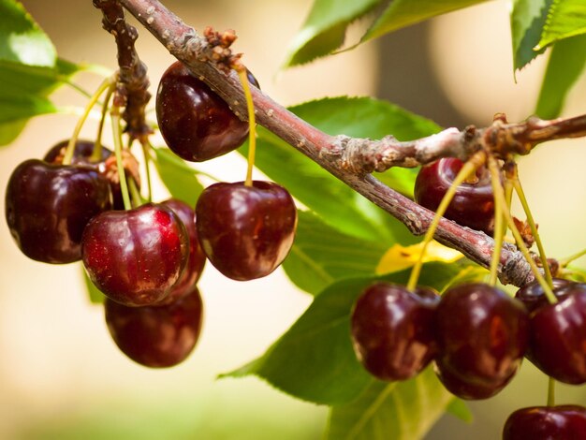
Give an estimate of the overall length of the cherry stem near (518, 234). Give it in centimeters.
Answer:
3.5cm
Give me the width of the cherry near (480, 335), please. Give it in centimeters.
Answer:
2.3cm
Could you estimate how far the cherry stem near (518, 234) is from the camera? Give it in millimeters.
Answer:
289mm
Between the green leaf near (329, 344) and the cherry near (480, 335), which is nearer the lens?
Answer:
the cherry
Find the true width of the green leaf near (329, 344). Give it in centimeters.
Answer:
4.5cm
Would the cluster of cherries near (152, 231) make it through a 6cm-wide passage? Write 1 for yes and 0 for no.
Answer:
0
